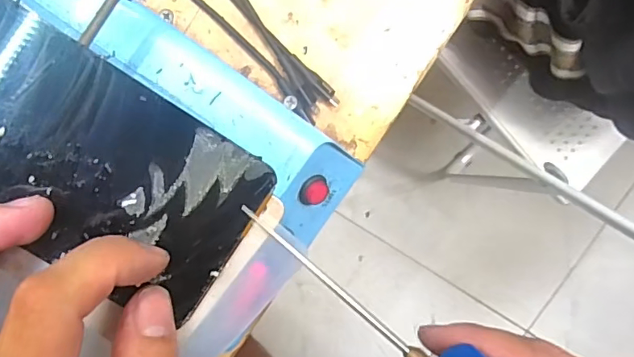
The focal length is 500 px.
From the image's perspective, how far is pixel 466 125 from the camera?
2.181ft

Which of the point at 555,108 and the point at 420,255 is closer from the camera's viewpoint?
the point at 555,108

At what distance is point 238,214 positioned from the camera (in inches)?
6.99

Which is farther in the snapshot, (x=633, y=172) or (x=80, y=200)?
(x=633, y=172)

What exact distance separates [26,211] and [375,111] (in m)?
0.220

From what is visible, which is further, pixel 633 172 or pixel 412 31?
pixel 633 172

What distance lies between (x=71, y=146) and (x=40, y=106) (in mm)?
17

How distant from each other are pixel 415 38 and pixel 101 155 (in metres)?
0.217

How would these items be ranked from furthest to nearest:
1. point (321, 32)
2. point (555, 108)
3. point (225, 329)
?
point (555, 108) → point (321, 32) → point (225, 329)

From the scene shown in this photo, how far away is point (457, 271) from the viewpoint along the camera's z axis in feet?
3.784

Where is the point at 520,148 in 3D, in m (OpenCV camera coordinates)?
(0.246, -0.039, 0.652)

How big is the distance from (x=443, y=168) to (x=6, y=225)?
0.969 meters

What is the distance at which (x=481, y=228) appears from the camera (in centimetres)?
111.9

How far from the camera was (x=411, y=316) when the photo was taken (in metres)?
1.158

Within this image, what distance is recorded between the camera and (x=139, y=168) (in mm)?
168

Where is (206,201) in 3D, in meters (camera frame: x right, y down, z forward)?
(-0.040, 0.008, 0.175)

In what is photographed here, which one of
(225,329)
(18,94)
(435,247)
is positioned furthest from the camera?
(435,247)

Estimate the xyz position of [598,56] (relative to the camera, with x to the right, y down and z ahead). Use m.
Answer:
(0.241, -0.108, 0.463)

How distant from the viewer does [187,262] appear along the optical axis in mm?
179

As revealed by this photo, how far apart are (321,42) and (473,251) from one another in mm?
926

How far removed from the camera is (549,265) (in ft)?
3.797

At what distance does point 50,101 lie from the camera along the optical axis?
15.8cm

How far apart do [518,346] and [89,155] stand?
0.560 ft
